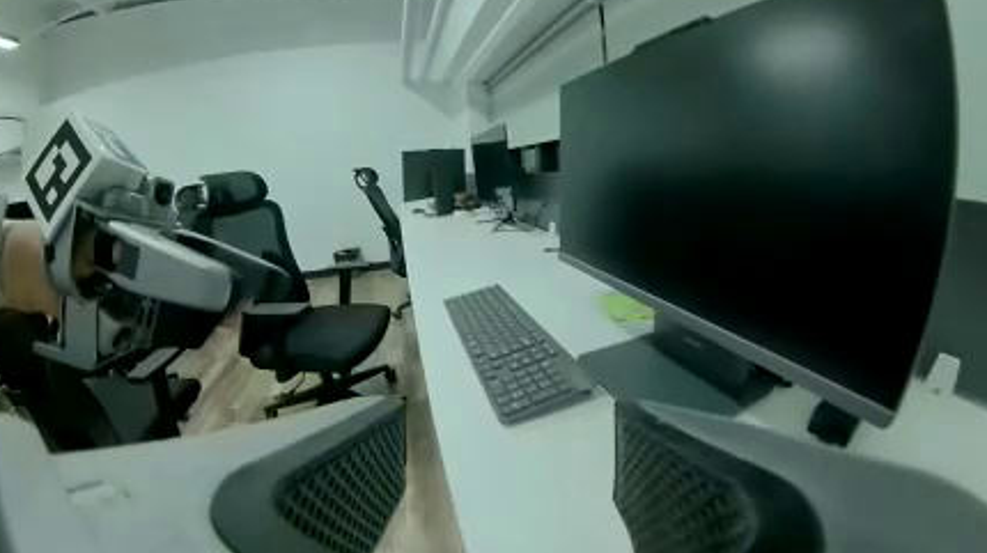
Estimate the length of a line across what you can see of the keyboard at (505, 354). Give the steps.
Real size ≈ 12.7 cm
Edge pixels: (475, 369), (548, 334)
Size in pixels = √((548 - 475)² + (369 - 334)²) = 81 px
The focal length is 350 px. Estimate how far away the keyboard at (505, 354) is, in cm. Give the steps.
Distance = focal length · real size / size in pixels = 350 · 12.7 / 81 = 54.9 cm
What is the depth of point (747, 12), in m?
0.243
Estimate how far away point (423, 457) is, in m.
1.204
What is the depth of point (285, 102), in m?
3.148
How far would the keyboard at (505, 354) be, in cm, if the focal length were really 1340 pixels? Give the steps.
Distance = focal length · real size / size in pixels = 1340 · 12.7 / 81 = 210.1 cm
